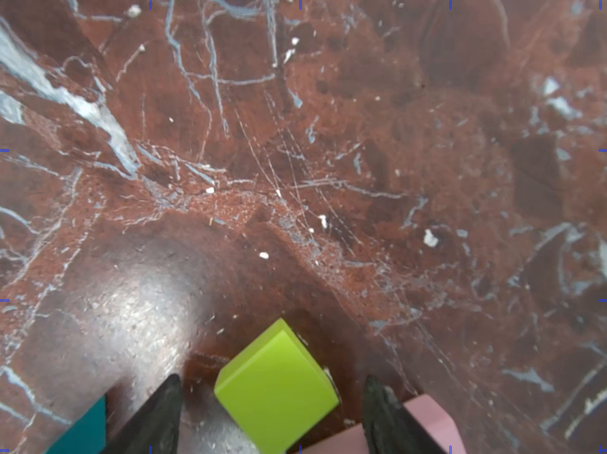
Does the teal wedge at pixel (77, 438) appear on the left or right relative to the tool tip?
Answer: Left.
